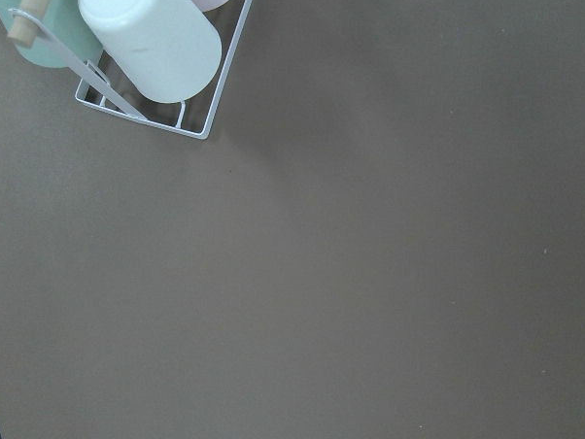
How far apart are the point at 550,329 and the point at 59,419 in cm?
44.0

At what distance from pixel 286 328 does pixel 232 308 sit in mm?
51

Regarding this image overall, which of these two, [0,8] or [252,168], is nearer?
[0,8]

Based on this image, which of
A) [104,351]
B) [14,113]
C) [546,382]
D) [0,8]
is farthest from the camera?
[14,113]

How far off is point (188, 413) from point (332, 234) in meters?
0.205

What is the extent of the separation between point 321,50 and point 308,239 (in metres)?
0.179

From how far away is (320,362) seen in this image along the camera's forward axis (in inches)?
15.55

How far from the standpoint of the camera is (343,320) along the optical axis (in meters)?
0.397

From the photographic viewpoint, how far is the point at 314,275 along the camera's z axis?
40.4cm

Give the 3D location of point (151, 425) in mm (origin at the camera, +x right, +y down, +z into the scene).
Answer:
(-126, 184, 399)

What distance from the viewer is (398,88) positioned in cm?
41.8

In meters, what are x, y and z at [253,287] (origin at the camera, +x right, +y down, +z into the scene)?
(-0.036, 0.062, 0.407)

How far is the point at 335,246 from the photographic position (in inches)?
15.97

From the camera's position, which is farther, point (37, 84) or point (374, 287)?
point (37, 84)

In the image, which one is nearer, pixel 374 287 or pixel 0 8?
pixel 0 8

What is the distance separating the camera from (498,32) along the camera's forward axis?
0.417 metres

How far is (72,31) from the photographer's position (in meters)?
0.319

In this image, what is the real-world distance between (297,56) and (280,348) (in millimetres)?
270

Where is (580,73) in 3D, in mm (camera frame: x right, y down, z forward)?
(258, -131, 407)

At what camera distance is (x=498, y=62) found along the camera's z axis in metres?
0.414

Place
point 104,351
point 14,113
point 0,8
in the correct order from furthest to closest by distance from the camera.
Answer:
point 14,113, point 104,351, point 0,8

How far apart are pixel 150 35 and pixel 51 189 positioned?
0.224 meters

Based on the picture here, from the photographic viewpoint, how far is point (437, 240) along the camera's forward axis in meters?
0.400
